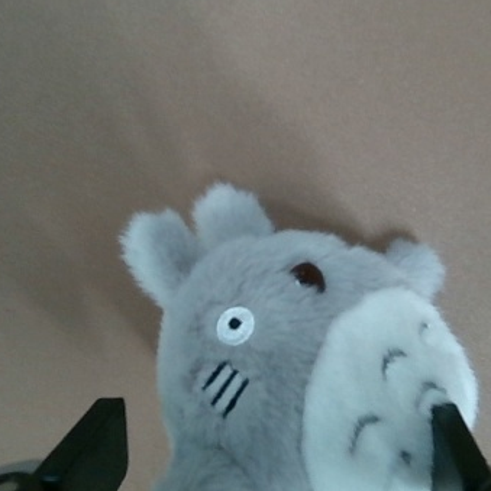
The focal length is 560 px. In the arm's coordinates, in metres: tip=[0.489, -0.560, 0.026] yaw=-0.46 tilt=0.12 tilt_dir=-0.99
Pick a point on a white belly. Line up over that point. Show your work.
White belly: pixel (361, 400)
Spot straight below the gripper: (275, 437)
Gap right in the picture ≈ 0.022 m
Gap up in the picture ≈ 0.022 m
Picture right, in the arm's axes = (cos(yaw), sin(yaw)) = (cos(-0.46), sin(-0.46)) = (0.896, -0.444)
Picture up, in the arm's axes = (-sin(yaw), cos(yaw)) = (0.444, 0.896)
Move = gap right × picture right + gap up × picture up = 0.022 × (0.896, -0.444) + 0.022 × (0.444, 0.896) = (0.029, 0.010) m
Target = tip + move = (0.489, -0.560) + (0.029, 0.010) = (0.518, -0.550) m
Length of the move = √(0.029² + 0.010²) = 0.031 m
Lined up before the move (within 0.02 m)? 0.031 ≥ 0.02, so no
